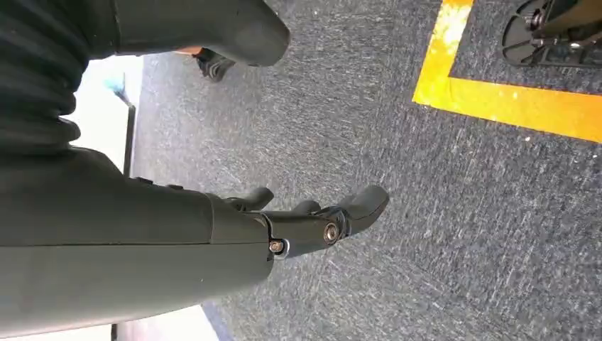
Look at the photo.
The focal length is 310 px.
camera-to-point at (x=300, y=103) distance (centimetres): 68.9
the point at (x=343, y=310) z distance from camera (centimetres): 59.5
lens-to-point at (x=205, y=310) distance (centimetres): 109.9
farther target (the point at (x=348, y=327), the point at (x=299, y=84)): point at (x=299, y=84)
